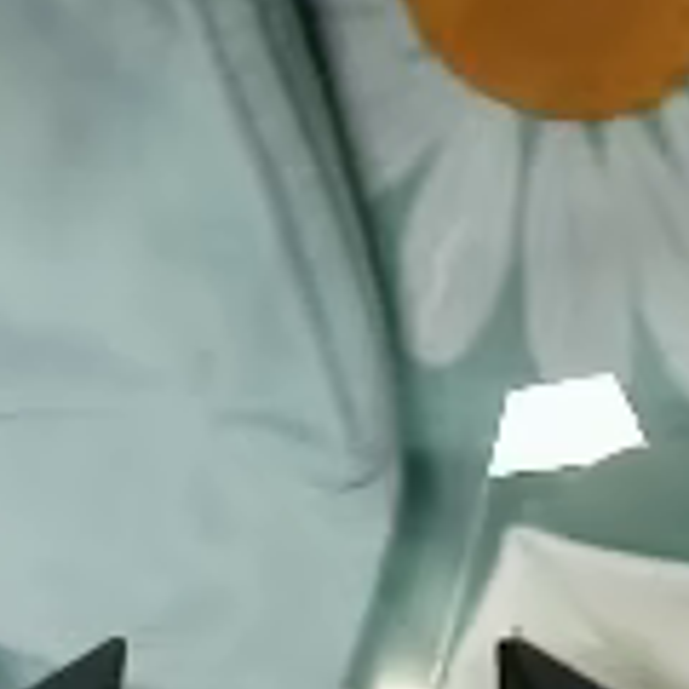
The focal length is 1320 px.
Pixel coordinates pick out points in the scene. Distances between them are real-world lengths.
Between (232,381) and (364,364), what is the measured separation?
0.03m

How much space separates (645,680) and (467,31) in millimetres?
123

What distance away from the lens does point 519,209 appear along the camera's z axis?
176 millimetres

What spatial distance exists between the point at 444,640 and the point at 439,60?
0.12m

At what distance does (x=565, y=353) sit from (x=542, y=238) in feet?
0.07

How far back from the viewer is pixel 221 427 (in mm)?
227

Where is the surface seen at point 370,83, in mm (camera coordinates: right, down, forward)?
(3, -34, 174)

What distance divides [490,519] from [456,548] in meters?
0.01

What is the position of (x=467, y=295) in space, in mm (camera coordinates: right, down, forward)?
(18, -7, 190)

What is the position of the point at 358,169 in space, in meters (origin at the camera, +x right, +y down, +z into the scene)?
(0.002, -0.024, 0.185)

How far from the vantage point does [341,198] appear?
186mm

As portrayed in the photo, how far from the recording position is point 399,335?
202mm

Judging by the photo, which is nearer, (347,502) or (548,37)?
(548,37)

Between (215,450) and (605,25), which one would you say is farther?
(215,450)

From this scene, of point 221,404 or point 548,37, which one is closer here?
point 548,37

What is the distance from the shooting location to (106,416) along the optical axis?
0.796ft

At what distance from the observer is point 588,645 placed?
9.08 inches

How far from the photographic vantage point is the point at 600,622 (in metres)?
0.23

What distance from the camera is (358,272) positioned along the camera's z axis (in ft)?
0.63

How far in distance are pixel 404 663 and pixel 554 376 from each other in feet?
0.31

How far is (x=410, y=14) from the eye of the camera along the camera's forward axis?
0.541ft
